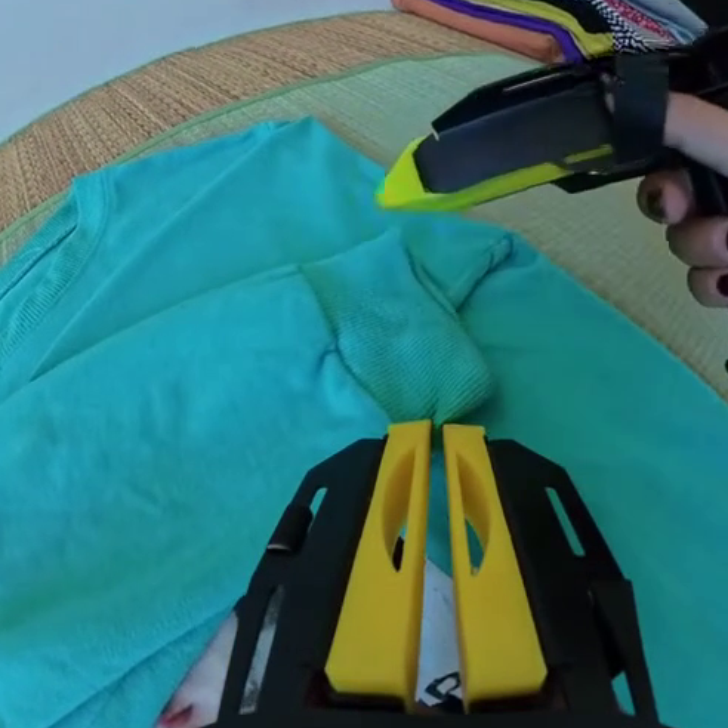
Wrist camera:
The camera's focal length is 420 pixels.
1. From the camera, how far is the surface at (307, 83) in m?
0.563
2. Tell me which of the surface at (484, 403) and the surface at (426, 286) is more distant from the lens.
surface at (426, 286)
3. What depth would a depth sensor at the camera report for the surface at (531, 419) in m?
0.260
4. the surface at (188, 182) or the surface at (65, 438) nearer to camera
surface at (65, 438)
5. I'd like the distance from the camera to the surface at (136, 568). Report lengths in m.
0.212
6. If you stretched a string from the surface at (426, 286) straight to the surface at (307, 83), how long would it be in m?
0.460
